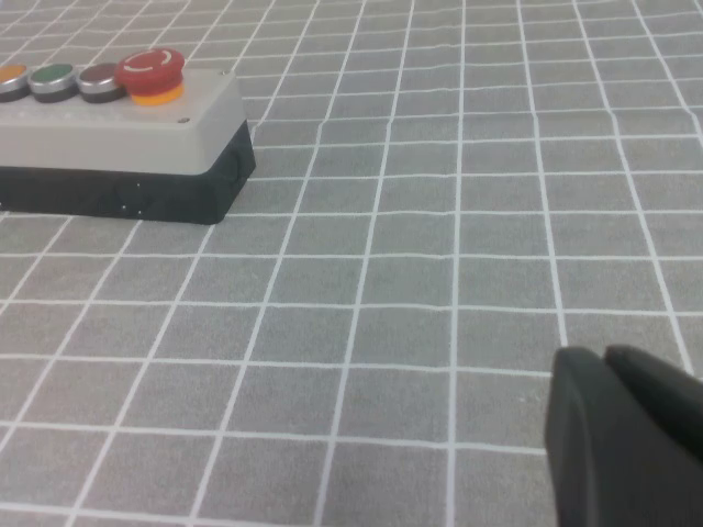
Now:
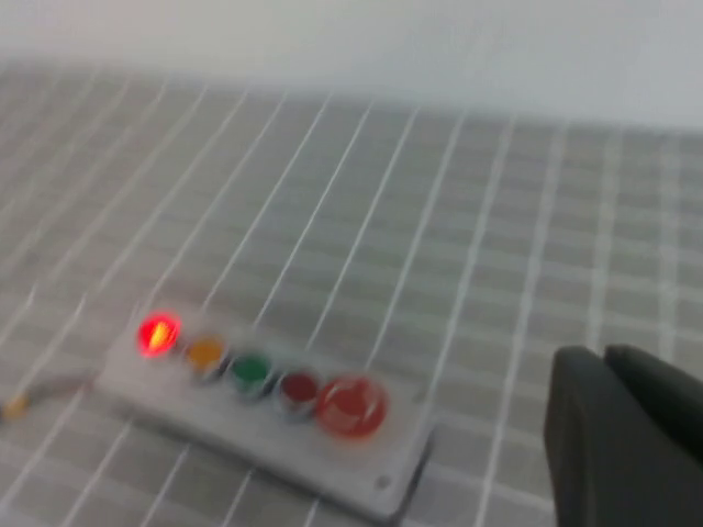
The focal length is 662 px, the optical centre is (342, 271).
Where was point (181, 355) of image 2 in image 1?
out of view
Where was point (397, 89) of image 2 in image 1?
out of view
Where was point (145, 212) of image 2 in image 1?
out of view
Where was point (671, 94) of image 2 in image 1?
out of view
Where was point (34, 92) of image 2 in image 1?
out of view
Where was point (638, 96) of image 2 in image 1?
out of view
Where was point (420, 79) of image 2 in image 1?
out of view
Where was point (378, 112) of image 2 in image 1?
out of view
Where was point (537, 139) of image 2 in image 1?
out of view
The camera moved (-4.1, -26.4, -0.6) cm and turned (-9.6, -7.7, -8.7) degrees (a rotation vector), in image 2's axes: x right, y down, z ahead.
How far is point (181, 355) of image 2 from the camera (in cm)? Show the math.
Same point in image 1: out of view, so can't triangulate
Estimated depth: about 41.0 cm
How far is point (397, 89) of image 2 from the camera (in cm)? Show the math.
Same point in image 1: out of view, so can't triangulate
Estimated depth: about 66.3 cm
